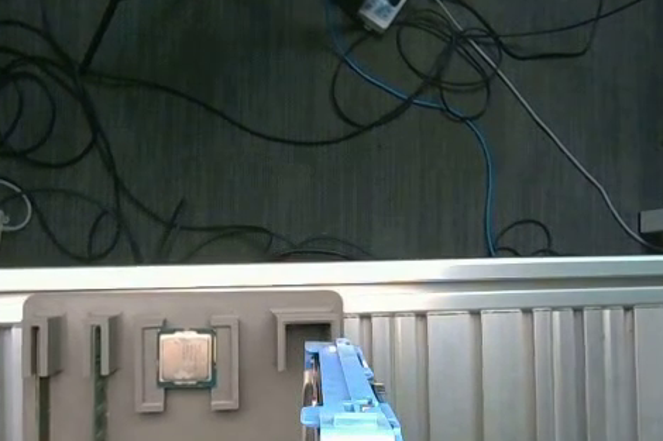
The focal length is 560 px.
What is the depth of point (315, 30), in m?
1.24
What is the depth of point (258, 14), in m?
1.22
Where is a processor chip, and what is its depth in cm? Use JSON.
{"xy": [186, 361], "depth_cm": 35.6}
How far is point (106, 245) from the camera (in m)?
1.17
